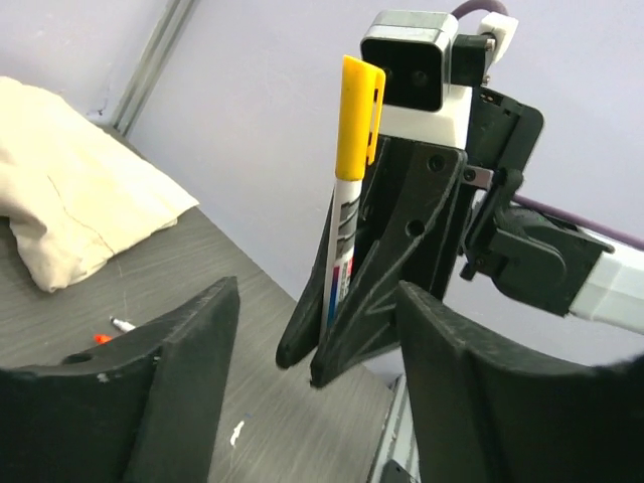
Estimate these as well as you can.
In the real world, how long is the yellow cap (centimetres)?
Answer:
around 3.9 centimetres
Find the distance between the yellow cap and the camera. Report lengths in centimetres.
Answer:
Its depth is about 12.8 centimetres.
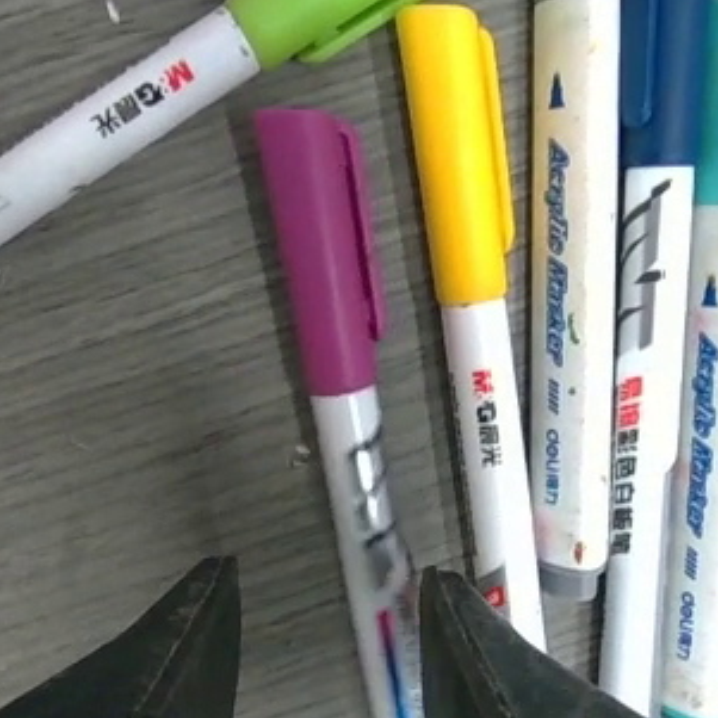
In the real world, how long is the purple pen cap at [308, 149] (centimetres)?
Answer:
around 4.0 centimetres
Find the distance between the yellow cap at [447, 48] and the camera. Report lengths in centimetres.
Answer:
Its depth is about 12.9 centimetres.
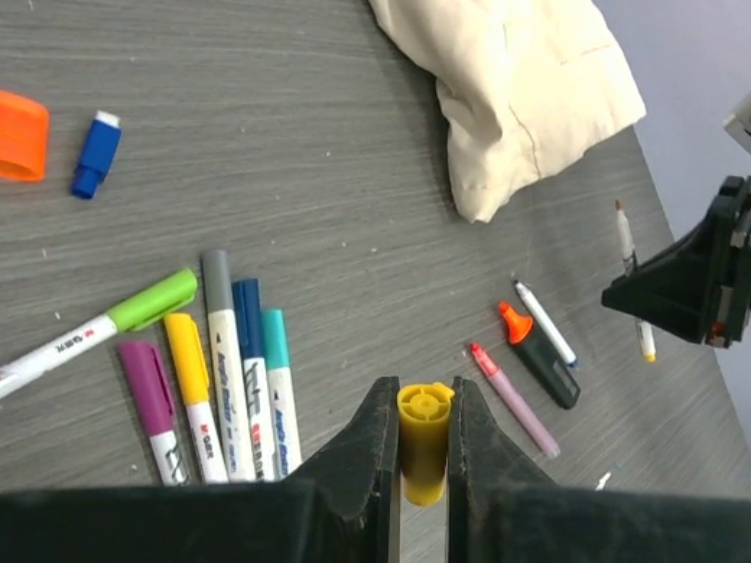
Find the distance between the purple pen cap at [140, 357] and the camera. Report lengths in centimetres.
Answer:
Its depth is about 23.9 centimetres.
